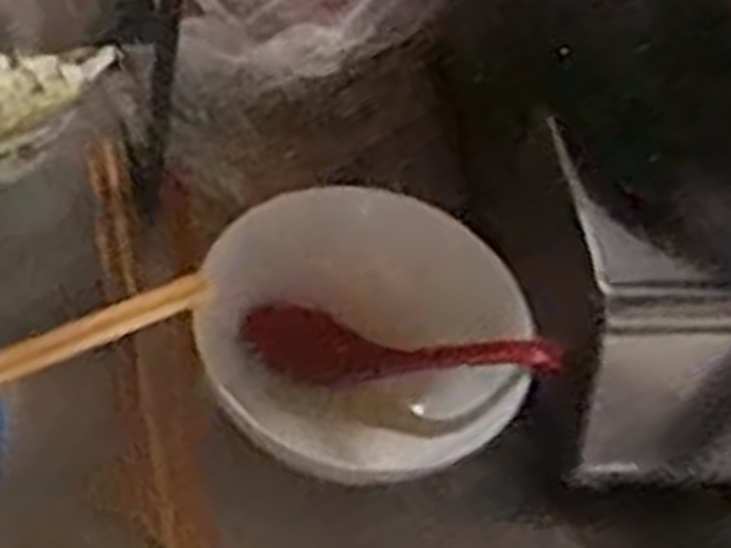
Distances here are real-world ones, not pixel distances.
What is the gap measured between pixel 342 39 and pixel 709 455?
276mm

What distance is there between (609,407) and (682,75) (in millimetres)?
185

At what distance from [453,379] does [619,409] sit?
0.270ft

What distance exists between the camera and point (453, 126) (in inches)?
31.69

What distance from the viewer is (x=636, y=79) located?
30.21 inches

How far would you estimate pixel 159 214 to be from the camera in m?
0.79

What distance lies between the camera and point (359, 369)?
2.400 feet

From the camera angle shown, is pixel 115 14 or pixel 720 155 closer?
pixel 115 14

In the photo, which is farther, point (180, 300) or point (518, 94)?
point (518, 94)

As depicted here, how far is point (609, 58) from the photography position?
2.527 ft

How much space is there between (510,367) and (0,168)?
29.6 centimetres

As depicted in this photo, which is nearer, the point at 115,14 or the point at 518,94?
the point at 115,14

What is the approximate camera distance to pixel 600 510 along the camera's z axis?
0.71 meters

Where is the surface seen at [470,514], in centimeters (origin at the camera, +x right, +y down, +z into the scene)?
(5.4, 12.6, 72.2)

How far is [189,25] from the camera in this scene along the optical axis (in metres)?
0.71

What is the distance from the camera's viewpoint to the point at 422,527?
2.393 ft

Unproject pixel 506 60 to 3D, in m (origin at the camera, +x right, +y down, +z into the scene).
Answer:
(0.079, -0.122, 0.796)

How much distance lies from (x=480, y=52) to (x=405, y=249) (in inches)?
6.18

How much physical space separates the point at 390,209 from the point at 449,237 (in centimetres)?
3.8

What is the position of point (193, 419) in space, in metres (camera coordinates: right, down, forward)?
(-0.093, 0.079, 0.726)

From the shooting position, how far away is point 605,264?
2.271ft
